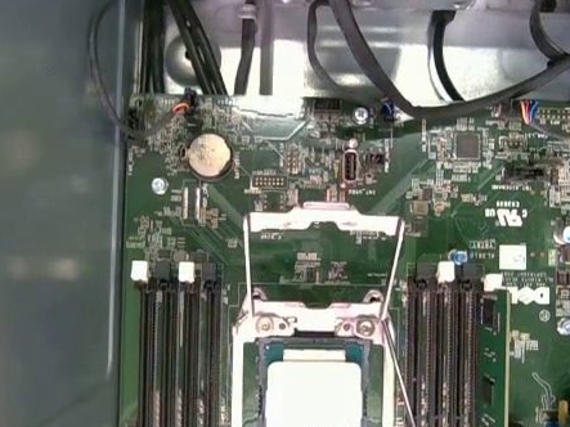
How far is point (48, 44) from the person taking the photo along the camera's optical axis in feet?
0.578

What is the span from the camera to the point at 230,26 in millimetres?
268

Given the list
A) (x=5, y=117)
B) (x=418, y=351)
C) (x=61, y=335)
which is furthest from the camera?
(x=418, y=351)

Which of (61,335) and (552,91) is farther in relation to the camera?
(552,91)

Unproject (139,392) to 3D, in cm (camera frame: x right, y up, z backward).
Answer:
(-6.7, -8.2, -23.1)

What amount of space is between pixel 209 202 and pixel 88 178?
0.185 ft

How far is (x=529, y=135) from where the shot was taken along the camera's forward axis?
0.245 m

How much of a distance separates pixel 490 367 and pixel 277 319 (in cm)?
9.7

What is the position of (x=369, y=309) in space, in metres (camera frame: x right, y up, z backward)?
(0.039, -0.044, -0.231)

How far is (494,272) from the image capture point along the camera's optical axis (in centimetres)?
23.9

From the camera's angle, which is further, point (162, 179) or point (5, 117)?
point (162, 179)

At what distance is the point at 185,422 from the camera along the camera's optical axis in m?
0.230

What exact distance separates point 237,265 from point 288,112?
7.7 cm

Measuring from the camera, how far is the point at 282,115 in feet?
0.811

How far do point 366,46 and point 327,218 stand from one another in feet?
0.267

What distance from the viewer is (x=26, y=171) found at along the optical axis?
16.1 centimetres

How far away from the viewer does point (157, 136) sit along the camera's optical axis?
24.7 cm

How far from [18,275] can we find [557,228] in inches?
8.98

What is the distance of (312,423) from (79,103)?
0.166 m

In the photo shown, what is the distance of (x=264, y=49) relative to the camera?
0.265m

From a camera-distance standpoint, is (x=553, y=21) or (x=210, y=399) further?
(x=553, y=21)

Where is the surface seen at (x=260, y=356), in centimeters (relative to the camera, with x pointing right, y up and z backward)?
(-1.1, -6.6, -23.2)

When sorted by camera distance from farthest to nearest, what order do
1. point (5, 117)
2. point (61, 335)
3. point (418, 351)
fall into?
point (418, 351) → point (61, 335) → point (5, 117)
